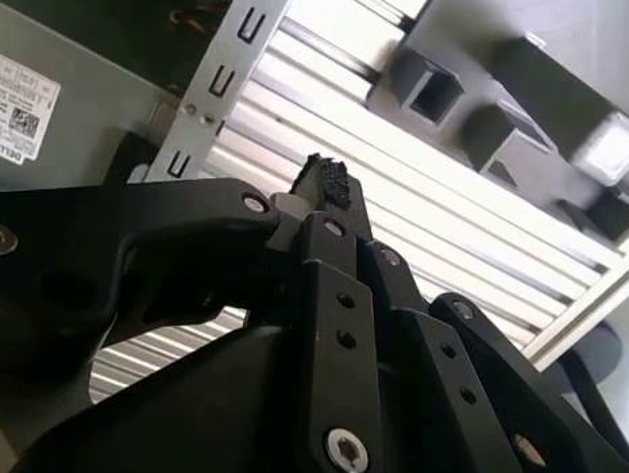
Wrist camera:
From where the picture was taken, pixel (477, 384) is about 8.7 centimeters away.
From where the picture was taken, pixel (228, 42) is about 17.5 centimeters away.
From where the picture was taken, pixel (493, 281) is about 45.5 centimeters away.
From where the picture was taken, pixel (180, 181) is about 10.1 centimeters away.
From where the picture was taken, pixel (99, 3) is about 22.9 centimeters away.
